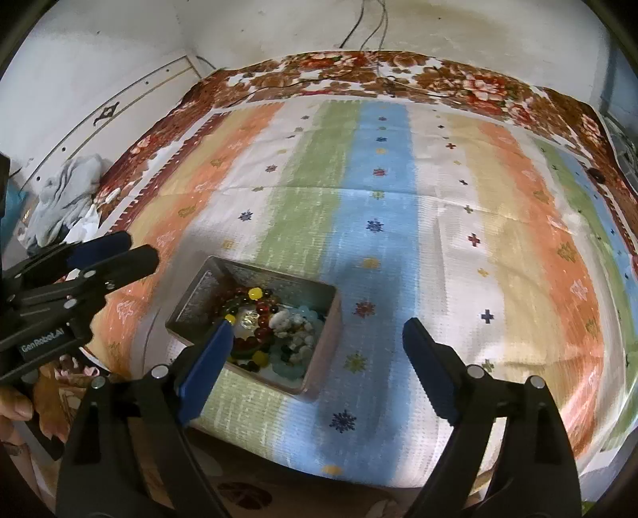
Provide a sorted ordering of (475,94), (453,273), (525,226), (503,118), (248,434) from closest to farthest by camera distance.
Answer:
(248,434) → (453,273) → (525,226) → (503,118) → (475,94)

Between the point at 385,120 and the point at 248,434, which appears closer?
the point at 248,434

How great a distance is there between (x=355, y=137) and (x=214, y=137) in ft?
1.22

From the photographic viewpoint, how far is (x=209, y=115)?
0.67 m

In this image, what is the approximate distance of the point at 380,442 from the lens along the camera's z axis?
0.17 meters

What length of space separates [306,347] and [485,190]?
0.37 meters

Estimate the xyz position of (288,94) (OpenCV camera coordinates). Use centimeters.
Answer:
(-9.9, -53.1, 66.3)

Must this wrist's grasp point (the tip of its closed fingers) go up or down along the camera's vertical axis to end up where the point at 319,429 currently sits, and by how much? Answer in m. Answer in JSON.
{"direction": "down", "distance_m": 0.119}

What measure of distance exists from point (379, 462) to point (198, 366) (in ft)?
0.63

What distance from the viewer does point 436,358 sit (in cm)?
8.2

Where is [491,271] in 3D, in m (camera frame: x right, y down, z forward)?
(0.216, 0.017, 0.251)

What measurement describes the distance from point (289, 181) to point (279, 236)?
4.63 inches

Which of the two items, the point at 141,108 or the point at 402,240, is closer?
the point at 402,240

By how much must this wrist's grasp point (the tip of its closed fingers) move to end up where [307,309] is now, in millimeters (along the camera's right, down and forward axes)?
(-13, 16, 117)

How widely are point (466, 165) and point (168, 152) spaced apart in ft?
2.44

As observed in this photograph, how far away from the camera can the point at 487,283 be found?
241 millimetres

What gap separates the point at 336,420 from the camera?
0.18m

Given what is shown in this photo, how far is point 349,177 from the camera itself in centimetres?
37.8

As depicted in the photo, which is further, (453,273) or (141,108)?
(141,108)

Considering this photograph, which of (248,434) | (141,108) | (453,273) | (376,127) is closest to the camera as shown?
(248,434)

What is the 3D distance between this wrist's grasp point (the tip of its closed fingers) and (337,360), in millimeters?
114

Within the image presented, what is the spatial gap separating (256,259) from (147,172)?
0.50 m

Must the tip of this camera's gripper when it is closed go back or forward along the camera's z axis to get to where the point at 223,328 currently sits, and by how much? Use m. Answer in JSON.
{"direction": "back", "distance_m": 0.026}

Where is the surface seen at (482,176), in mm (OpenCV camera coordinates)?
(290, -144, 348)

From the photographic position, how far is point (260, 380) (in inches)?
6.24

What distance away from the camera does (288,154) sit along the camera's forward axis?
43.9cm

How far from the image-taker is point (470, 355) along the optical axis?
0.655 feet
